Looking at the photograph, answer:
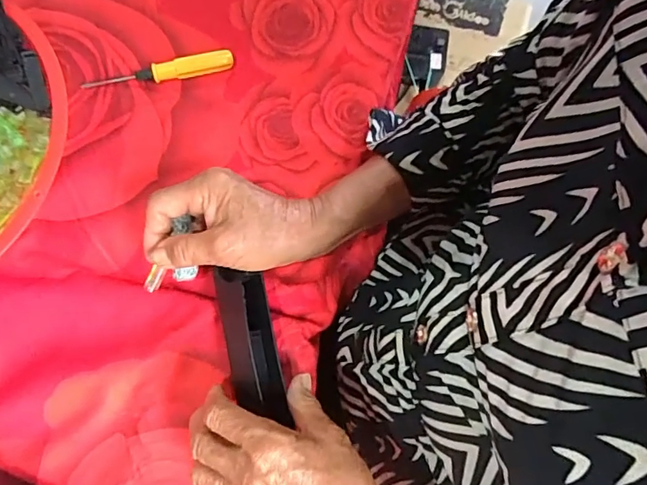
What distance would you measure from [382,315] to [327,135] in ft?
0.506

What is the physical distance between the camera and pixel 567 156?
9.62 inches

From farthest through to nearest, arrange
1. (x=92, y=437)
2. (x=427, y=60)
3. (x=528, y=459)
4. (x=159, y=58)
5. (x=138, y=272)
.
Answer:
(x=427, y=60) > (x=159, y=58) > (x=138, y=272) > (x=92, y=437) > (x=528, y=459)

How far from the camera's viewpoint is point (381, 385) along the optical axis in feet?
1.224

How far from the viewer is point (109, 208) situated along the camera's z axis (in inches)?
14.21

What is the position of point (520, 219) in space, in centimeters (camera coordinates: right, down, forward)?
(10.1, -1.2, 26.0)

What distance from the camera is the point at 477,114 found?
0.345m

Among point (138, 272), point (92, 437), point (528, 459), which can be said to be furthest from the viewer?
point (138, 272)

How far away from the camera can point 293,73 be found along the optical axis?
1.364ft

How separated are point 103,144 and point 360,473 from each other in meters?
0.301

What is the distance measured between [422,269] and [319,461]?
17.0 centimetres

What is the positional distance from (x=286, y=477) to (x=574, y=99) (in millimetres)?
240

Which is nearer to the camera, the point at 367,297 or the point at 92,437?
the point at 92,437

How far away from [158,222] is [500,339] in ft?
0.711

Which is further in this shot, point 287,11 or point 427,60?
point 427,60

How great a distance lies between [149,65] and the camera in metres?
0.398

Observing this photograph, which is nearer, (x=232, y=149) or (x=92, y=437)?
(x=92, y=437)

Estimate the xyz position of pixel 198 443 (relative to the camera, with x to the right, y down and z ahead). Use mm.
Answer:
(-76, 121, 287)

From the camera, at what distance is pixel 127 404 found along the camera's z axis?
0.330 meters

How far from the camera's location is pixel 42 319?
330 millimetres

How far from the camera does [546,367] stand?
21.8 centimetres

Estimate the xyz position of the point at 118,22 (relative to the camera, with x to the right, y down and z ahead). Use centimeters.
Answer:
(-18.1, -19.4, 41.4)

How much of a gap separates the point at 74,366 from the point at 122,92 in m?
0.221
